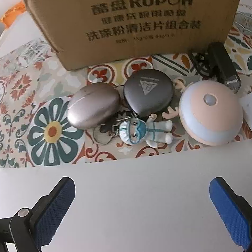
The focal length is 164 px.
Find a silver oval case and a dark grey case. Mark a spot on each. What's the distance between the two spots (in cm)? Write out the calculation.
Silver oval case: at (93, 108), depth ≈ 16.1 cm
Dark grey case: at (148, 96), depth ≈ 15.9 cm
Gap across the image ≈ 5.7 cm
Depth gap = 16.1 - 15.9 = 0.2 cm
Straight-line distance = sqrt(gap across the image^2 + depth gap^2) = sqrt(5.7^2 + 0.2^2) = 5.7 cm
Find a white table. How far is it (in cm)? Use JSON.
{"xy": [144, 190], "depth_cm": 15.5}
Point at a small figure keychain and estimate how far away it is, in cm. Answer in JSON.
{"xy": [144, 132], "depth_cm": 14.9}
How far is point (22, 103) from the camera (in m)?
0.21
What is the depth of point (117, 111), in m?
0.17
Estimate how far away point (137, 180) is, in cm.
15.9
